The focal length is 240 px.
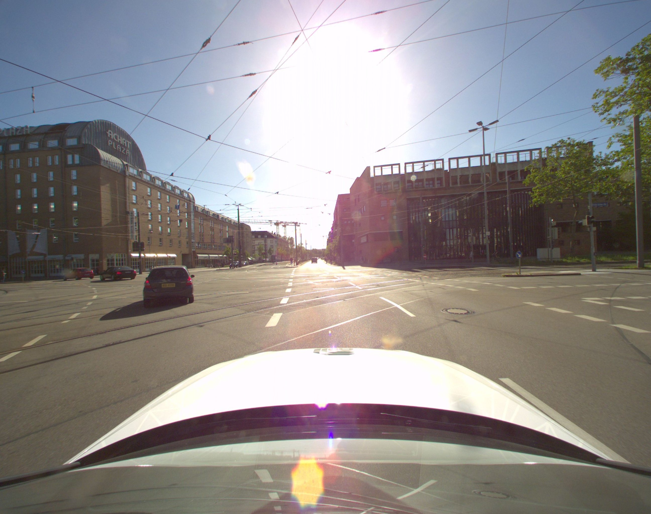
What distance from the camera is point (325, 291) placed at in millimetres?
11354

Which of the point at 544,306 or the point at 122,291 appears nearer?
the point at 544,306

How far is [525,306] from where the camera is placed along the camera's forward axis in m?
6.58

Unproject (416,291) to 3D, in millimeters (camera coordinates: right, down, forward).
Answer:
(3479, 1429, 9783)

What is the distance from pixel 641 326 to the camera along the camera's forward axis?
4719mm

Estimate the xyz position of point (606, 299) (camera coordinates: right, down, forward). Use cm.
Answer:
(817, 127, 720)

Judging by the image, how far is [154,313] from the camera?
25.8 feet

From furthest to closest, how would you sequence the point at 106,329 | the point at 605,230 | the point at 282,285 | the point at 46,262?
the point at 605,230, the point at 46,262, the point at 282,285, the point at 106,329

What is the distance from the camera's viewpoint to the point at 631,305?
638 cm

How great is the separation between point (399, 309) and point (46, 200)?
65370 millimetres

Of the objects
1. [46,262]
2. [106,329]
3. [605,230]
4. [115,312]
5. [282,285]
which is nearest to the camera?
[106,329]

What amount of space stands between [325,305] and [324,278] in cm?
1030

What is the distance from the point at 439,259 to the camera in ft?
152

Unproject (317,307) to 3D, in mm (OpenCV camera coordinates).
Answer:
(-379, 1603, 7598)

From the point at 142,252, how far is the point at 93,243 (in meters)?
9.56

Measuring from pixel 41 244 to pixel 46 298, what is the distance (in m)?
39.4

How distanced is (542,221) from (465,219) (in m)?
14.4

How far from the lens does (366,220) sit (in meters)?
53.1

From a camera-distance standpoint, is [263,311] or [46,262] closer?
[263,311]

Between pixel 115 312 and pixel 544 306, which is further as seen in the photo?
pixel 115 312

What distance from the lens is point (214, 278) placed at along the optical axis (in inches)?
912

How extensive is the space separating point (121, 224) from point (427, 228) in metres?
56.7

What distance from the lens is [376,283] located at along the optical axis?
13.7 metres
